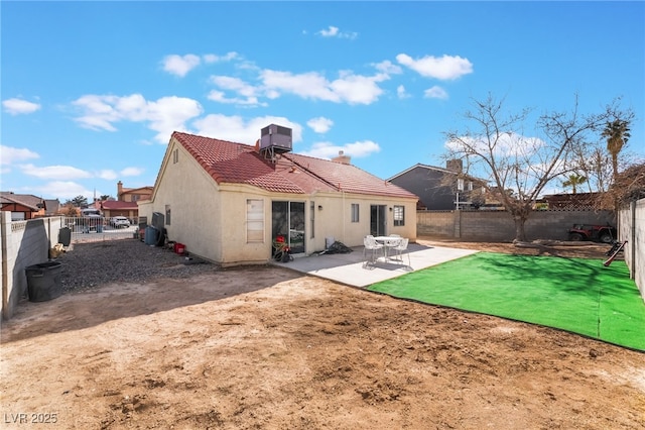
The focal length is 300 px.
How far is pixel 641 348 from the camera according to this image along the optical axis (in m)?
4.41

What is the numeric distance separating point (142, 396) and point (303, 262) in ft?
27.1

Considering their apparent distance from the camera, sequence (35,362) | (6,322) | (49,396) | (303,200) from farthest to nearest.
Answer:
1. (303,200)
2. (6,322)
3. (35,362)
4. (49,396)

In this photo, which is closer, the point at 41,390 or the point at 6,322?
the point at 41,390

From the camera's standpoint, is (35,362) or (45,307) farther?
(45,307)

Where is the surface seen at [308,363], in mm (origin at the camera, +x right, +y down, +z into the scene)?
(-188, 2059, 4090)

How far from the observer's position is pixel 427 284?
333 inches

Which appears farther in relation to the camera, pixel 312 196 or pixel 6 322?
pixel 312 196

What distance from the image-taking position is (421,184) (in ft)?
105

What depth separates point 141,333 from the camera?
5121mm

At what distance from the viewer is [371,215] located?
652 inches

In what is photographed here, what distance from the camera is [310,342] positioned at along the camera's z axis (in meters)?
4.78

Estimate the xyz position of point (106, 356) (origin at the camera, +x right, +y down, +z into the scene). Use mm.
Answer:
(-3131, 2051, 4277)

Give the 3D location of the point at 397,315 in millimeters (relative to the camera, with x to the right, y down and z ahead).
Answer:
(1538, 2055, 6051)

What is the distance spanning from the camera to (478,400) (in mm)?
3268

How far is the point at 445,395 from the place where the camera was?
3.37 metres

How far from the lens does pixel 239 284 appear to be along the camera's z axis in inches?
338

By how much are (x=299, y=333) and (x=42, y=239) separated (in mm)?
10809

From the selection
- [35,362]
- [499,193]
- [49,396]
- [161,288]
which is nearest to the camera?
[49,396]

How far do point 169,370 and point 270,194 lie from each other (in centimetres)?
808

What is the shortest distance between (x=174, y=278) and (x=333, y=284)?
4.94 metres

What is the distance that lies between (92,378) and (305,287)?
520cm

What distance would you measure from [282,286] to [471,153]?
15699 millimetres
